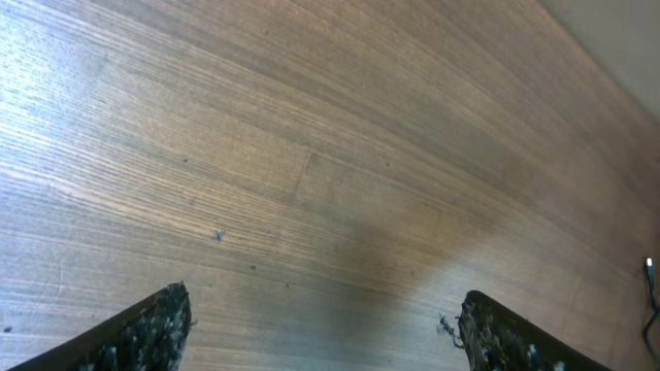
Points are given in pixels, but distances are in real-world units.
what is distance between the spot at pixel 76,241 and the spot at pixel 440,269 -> 13.3 inches
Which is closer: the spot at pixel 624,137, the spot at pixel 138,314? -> the spot at pixel 138,314
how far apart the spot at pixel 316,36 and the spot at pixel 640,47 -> 16.9 inches
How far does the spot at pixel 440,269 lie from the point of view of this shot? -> 14.8 inches
